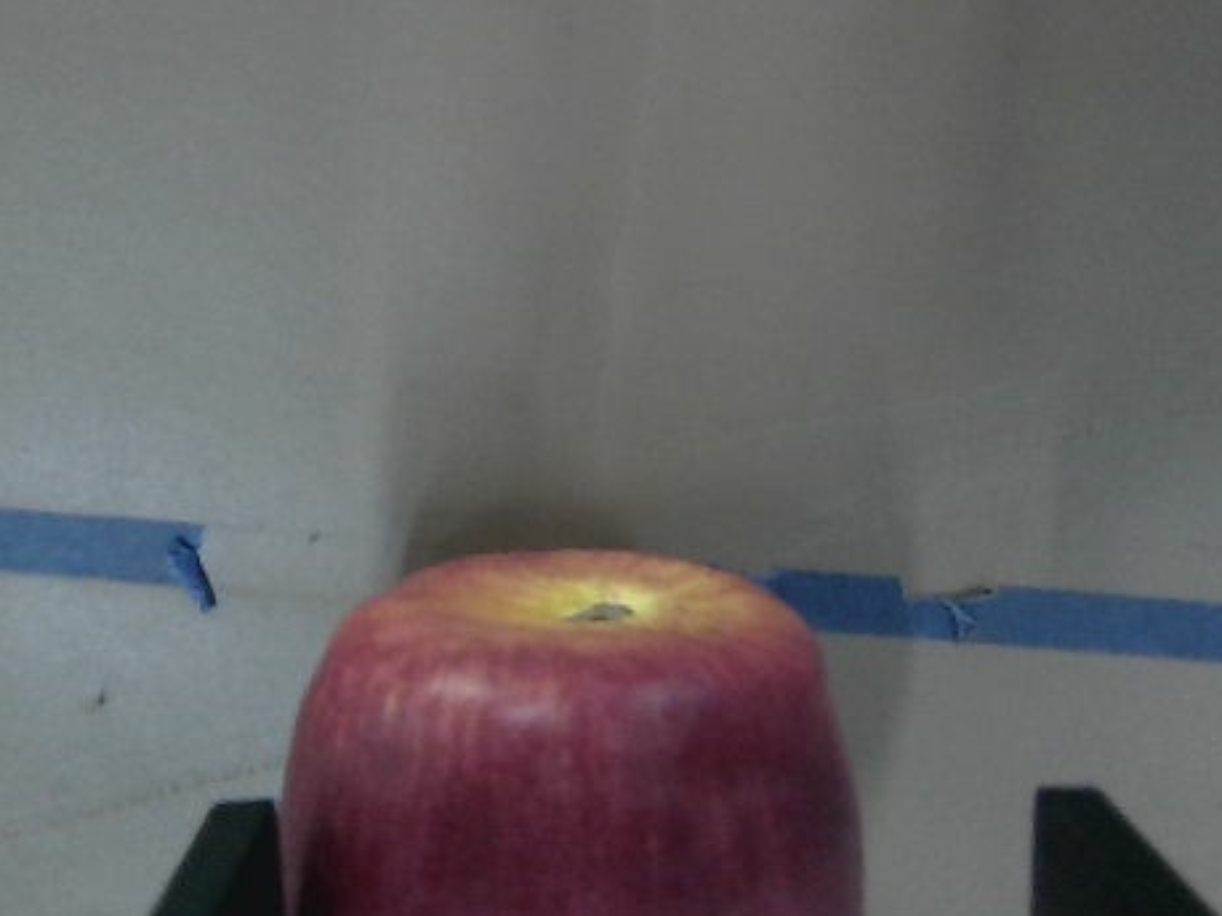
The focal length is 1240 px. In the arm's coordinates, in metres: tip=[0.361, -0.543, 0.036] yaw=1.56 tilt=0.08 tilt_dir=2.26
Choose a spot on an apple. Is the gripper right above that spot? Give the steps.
Apple: pixel (565, 800)
Going straight down, the gripper lands at: (647, 821)
Error right in the picture: about -0.012 m
Error up in the picture: about 0.015 m
Picture right, in the arm's axes = (cos(yaw), sin(yaw)) = (cos(1.56), sin(1.56)) = (0.011, 1.000)
Picture up, in the arm's axes = (-sin(yaw), cos(yaw)) = (-1.000, 0.011)
Move = error right * picture right + error up * picture up = -0.012 * (0.011, 1.000) + 0.015 * (-1.000, 0.011) = (-0.015, -0.012) m
Target = tip + move = (0.361, -0.543) + (-0.015, -0.012) = (0.346, -0.555) m
Distance to move = sqrt((-0.015)^2 + (-0.012)^2) = 0.019 m
Lined up (within 0.02 m)? 0.019 < 0.02, so yes
